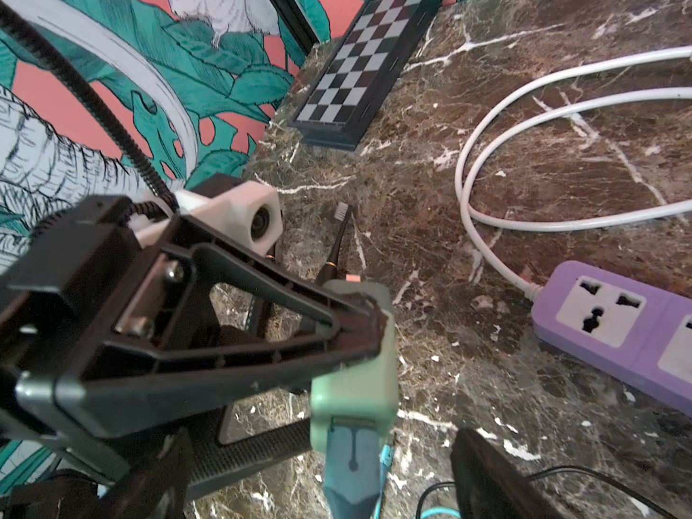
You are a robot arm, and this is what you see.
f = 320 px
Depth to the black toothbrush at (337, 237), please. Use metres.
Roughly 0.373 metres.
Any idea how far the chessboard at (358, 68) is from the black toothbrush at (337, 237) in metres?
That's roughly 0.249 metres.
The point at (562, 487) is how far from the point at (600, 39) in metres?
About 0.363 metres, straight-line.
